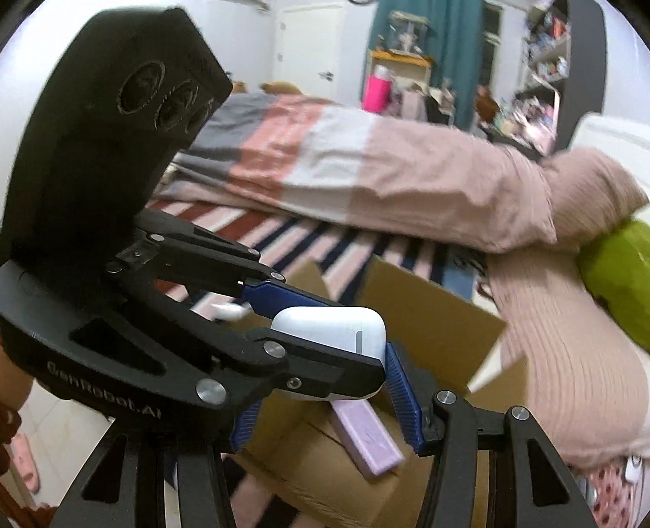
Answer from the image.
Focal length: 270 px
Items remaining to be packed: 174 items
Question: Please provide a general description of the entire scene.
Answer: A black robotic gripper is positioned in the foreground of a bedroom, with an open container beneath it. Behind it is a bed with striped and pink bedding and pillows. Shelves, a white door and a curtain are visible in the background.

Question: How far off is the box at (433, 324) from whoever took this picture?
Answer: Around 20.5 centimeters.

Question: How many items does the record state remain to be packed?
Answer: The record states that 174 items remain to be packed.

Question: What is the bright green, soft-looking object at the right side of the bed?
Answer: A green pillow or cushion

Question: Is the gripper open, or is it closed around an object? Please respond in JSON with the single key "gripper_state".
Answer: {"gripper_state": "closed around an object"}

